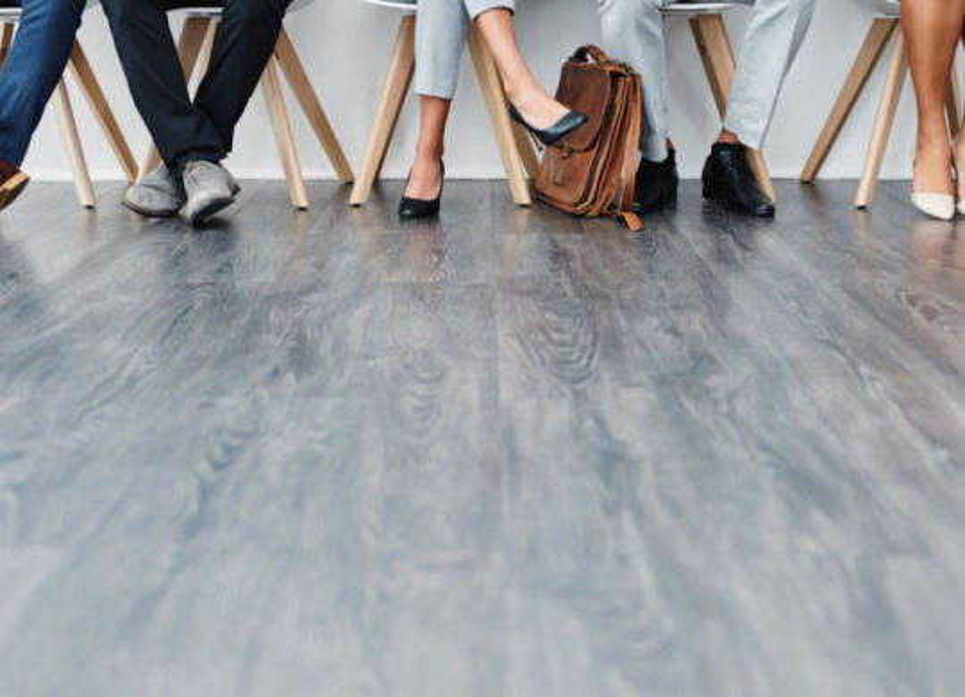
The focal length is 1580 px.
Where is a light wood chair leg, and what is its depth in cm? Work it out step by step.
Position in the image: (386, 111)
Edge pixels: (360, 204), (413, 15)
Size in pixels = √((413 - 360)² + (204 - 15)²) = 196 px
Physical size ≈ 44.6 cm
Depth = focal length × physical size / size in pixels = 1580 × 44.6 / 196 = 359.5 cm
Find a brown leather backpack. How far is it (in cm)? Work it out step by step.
Position in the image: (595, 142)
Edge pixels: (588, 217), (603, 52)
Size in pixels = √((603 - 588)² + (217 - 52)²) = 166 px
Physical size ≈ 35.2 cm
Depth = focal length × physical size / size in pixels = 1580 × 35.2 / 166 = 335.0 cm
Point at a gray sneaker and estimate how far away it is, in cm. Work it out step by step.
Position in the image: (208, 190)
Edge pixels: (197, 224), (213, 163)
Size in pixels = √((213 - 197)² + (224 - 163)²) = 63 px
Physical size ≈ 13.0 cm
Depth = focal length × physical size / size in pixels = 1580 × 13.0 / 63 = 326.0 cm
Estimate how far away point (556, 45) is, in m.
4.05
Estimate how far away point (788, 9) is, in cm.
344.1
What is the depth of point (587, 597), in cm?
191.7
